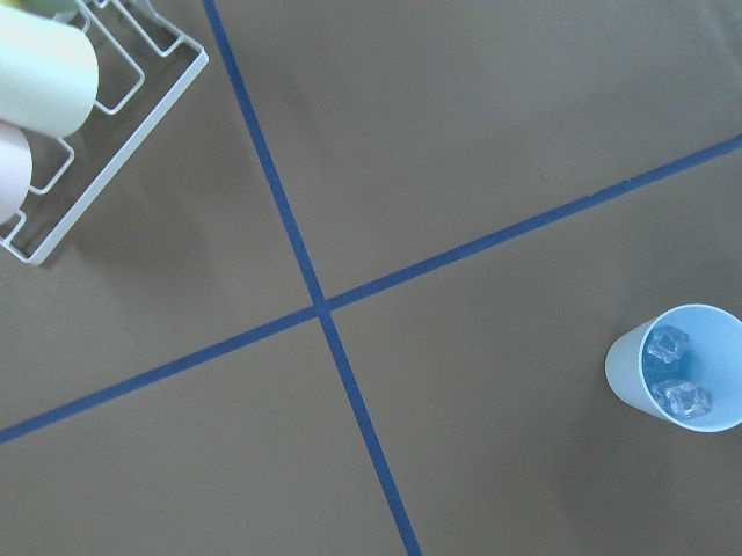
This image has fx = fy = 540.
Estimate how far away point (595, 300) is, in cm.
42.2
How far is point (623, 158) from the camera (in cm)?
44.0
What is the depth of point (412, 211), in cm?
43.9
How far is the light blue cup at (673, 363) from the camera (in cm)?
38.4
